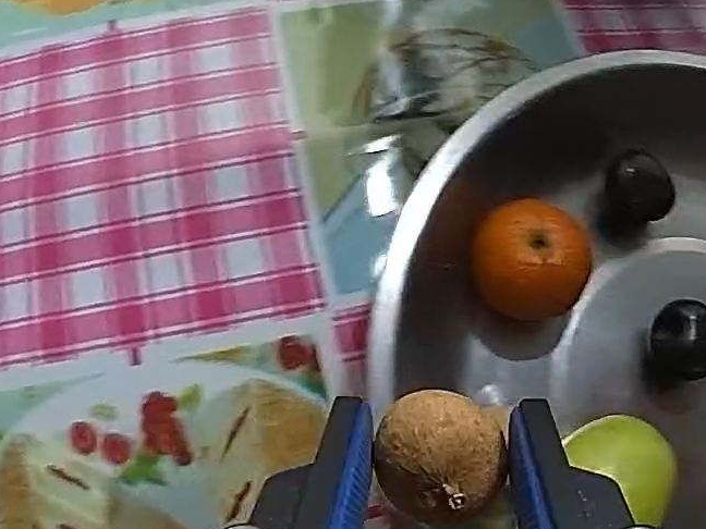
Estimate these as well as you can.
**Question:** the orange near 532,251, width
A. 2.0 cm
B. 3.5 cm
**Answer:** B. 3.5 cm

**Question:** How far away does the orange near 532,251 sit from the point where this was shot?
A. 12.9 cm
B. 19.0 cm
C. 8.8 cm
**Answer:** B. 19.0 cm

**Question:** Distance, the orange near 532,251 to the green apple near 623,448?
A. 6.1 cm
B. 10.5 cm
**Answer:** A. 6.1 cm

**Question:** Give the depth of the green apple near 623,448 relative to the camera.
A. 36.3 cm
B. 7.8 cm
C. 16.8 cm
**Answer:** C. 16.8 cm

